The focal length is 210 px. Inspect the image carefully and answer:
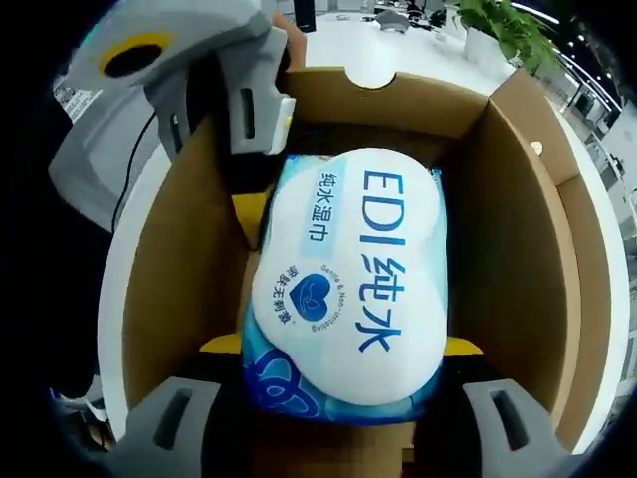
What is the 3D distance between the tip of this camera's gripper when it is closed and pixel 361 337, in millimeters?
68

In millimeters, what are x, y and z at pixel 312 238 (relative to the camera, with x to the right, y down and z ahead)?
(-9, -2, 82)

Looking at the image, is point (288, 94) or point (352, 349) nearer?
point (352, 349)

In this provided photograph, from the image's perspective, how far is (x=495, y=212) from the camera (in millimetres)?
84

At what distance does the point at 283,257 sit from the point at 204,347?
6.0cm

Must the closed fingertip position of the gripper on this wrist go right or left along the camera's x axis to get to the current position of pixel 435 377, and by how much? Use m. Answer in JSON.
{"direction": "right", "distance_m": 0.029}

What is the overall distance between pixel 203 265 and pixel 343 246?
0.07 meters

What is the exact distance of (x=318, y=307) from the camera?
0.230 ft

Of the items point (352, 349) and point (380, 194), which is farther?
point (380, 194)

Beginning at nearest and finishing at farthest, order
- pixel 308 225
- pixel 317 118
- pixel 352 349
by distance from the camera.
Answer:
pixel 352 349 < pixel 308 225 < pixel 317 118

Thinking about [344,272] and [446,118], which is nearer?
[344,272]

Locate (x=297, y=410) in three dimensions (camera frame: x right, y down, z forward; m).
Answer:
(-0.015, 0.065, 0.062)

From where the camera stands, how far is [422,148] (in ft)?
0.42

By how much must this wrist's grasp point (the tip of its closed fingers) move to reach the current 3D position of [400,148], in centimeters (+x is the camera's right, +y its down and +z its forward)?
(3.5, -12.2, 0.3)

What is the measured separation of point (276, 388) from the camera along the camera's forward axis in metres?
0.07

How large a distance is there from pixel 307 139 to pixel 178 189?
9.3cm

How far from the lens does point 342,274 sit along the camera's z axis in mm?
75

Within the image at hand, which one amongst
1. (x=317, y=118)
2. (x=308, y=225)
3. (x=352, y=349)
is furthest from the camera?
(x=317, y=118)

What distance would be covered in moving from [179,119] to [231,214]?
67mm

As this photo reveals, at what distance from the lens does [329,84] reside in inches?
3.65

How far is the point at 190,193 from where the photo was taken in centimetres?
7.8

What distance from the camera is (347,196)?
90 millimetres

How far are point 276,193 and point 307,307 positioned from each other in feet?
0.18

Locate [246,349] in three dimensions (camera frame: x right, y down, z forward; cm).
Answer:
(-3.7, 4.3, 7.4)

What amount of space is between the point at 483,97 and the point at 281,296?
0.493ft

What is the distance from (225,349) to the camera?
0.08 metres
